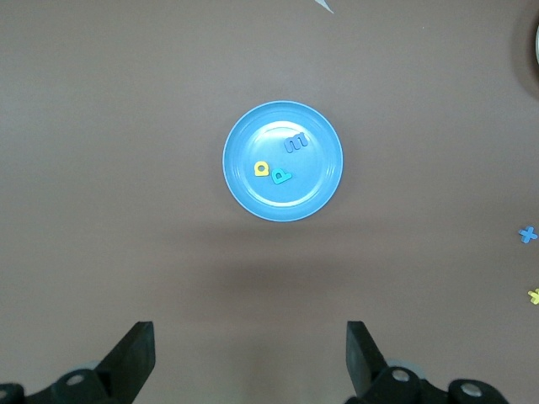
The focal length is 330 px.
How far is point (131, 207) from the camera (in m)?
0.573
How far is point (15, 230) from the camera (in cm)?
58.3
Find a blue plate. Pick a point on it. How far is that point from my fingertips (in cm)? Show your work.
Where the fingertips would meet: at (251, 329), depth: about 16.4 cm
Blue plate: at (253, 189), depth: about 56.0 cm
Forward = object depth - fingertip depth = 56.0 - 16.4 = 39.6 cm
Right of the fingertips: about -2.2 cm
Down from the fingertips: about -8.9 cm
Distance = sqrt(forward^2 + right^2 + down^2) = sqrt(39.6^2 + (-2.2)^2 + (-8.9)^2) = 40.6 cm
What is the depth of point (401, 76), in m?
0.533
